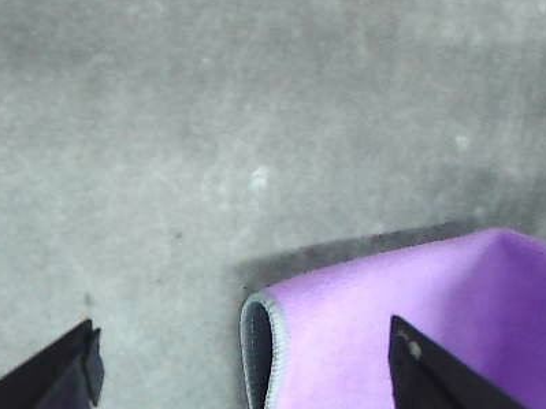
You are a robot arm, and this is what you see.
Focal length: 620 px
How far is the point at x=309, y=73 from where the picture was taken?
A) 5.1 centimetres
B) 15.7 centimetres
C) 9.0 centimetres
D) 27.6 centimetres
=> D) 27.6 centimetres
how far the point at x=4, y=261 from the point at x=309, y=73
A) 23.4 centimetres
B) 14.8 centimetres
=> B) 14.8 centimetres
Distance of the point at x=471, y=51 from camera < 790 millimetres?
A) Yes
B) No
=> A) Yes
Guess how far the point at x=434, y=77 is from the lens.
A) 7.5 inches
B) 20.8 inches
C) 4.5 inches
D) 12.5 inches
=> D) 12.5 inches
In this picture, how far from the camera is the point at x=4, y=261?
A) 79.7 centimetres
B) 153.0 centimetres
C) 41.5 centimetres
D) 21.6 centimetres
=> D) 21.6 centimetres
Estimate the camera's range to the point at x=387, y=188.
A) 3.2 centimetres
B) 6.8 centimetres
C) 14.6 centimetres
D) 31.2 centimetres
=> D) 31.2 centimetres
